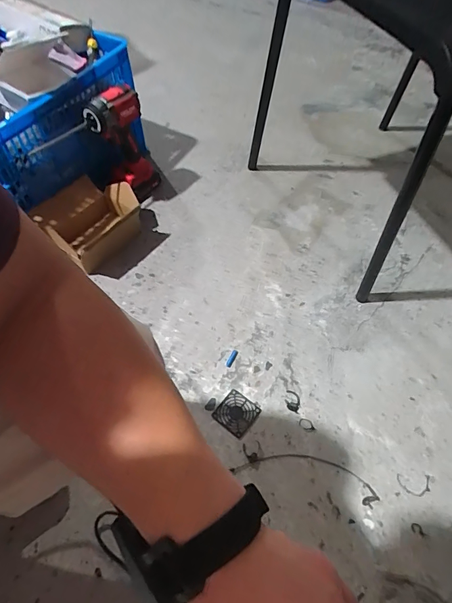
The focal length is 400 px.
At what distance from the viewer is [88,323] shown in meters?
0.262

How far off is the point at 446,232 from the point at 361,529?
644mm

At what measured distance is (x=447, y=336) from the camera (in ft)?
2.426

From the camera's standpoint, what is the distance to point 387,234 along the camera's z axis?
25.32 inches

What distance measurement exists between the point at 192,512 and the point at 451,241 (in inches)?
34.15

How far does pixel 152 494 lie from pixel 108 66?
0.887m

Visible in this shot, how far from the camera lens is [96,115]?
754 mm

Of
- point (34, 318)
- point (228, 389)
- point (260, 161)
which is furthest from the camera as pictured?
point (260, 161)

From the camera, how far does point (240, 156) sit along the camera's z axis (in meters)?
1.025

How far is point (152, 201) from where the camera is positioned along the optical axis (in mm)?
955

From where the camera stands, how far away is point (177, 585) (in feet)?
0.748

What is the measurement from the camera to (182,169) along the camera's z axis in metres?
1.022

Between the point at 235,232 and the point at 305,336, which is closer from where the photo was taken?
the point at 305,336

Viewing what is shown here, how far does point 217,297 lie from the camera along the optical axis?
786mm

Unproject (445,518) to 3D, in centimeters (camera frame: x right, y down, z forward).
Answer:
(31.6, 31.2, 57.1)

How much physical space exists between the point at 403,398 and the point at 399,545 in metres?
0.218

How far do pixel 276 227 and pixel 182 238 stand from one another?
21.4cm

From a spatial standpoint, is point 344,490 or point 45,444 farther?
point 344,490

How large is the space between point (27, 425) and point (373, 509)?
50.9 centimetres

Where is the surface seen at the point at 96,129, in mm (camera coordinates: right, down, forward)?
(-252, -336, 778)

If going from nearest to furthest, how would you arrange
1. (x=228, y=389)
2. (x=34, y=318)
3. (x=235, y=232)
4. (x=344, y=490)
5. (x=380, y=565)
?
(x=34, y=318) < (x=380, y=565) < (x=344, y=490) < (x=228, y=389) < (x=235, y=232)

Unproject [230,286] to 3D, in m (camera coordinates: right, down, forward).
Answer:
(0.010, -0.031, 0.799)

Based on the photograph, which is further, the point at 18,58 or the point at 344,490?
the point at 18,58
